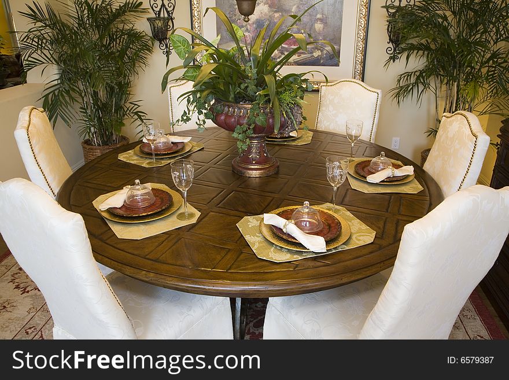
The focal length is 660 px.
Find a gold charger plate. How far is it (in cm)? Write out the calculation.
Position in the image: (300, 246)
Edge pixels: (259, 231), (351, 233)
Size in the image = √((351 − 259)² + (233 − 231)²) = 92 px
Physical size ≈ 33.1 cm
Depth = focal length × physical size ÷ size in the image = 660 × 33.1 ÷ 92 = 237.5 cm
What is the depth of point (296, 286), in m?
2.185
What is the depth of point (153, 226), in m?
2.509
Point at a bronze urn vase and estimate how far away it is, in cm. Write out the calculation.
Position in the image: (258, 140)
Edge pixels: (224, 102), (277, 170)
Size in the image = √((277 − 224)² + (170 − 102)²) = 86 px
Physical size ≈ 39.1 cm
Depth = focal length × physical size ÷ size in the image = 660 × 39.1 ÷ 86 = 300.1 cm
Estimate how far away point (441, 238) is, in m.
1.945
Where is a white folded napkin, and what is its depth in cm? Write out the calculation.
Position in the image: (297, 233)
Edge pixels: (263, 214), (325, 249)
Size in the image = √((325 − 263)² + (249 − 214)²) = 71 px
Physical size ≈ 25.4 cm
Depth = focal length × physical size ÷ size in the image = 660 × 25.4 ÷ 71 = 236.1 cm
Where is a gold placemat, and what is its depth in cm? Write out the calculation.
Position in the image: (293, 255)
Edge pixels: (247, 241), (375, 233)
Size in the image = √((375 − 247)² + (241 − 233)²) = 128 px
Physical size ≈ 47.0 cm
Depth = focal length × physical size ÷ size in the image = 660 × 47.0 ÷ 128 = 242.3 cm
